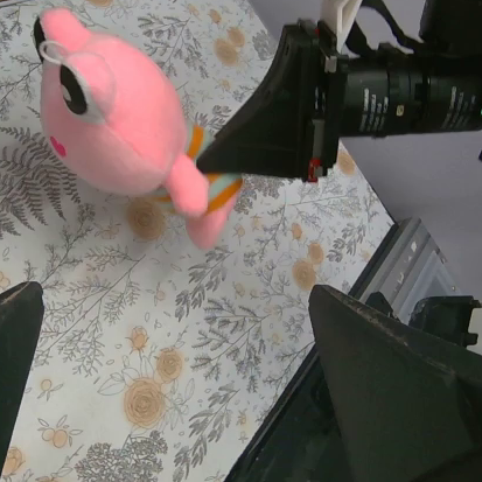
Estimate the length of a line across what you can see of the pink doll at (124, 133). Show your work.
Real size ≈ 8.8 cm
Opposite edges: (95, 185), (161, 70)
Apparent size = √((161 - 95)² + (185 - 70)²) = 133 px
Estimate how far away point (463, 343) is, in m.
0.437
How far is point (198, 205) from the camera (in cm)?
32.6
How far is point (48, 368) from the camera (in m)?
0.362
